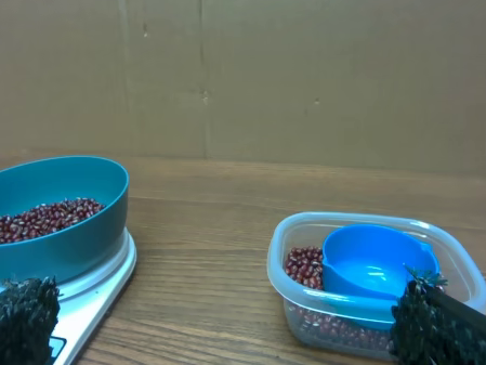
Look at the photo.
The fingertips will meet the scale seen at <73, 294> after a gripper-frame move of 141 millimetres to the left, 158 millimetres down and 162 millimetres forward.
